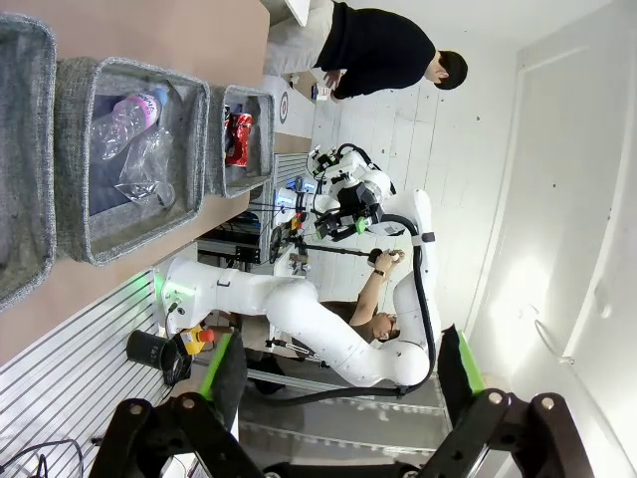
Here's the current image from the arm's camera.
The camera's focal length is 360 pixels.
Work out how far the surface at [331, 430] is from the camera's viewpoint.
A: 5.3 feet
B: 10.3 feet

B

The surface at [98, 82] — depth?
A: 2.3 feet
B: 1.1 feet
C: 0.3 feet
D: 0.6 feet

B

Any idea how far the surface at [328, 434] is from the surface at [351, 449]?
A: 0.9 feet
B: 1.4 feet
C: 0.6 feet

A

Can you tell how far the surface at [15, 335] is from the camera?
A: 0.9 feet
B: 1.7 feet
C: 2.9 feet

A

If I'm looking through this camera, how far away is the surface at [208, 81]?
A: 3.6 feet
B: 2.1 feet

B

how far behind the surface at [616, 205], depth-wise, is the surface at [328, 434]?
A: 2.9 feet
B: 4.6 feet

B

